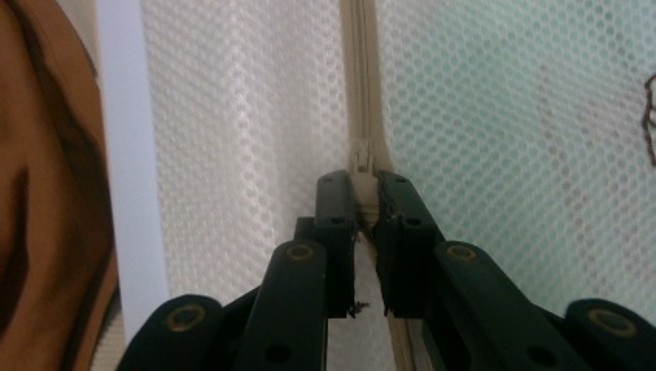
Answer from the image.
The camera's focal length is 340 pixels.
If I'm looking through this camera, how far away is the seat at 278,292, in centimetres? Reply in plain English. The camera can't see the seat from here.
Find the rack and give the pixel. I can't answer that: there isn't a rack in the photo.
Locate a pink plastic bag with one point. I don't see a pink plastic bag.
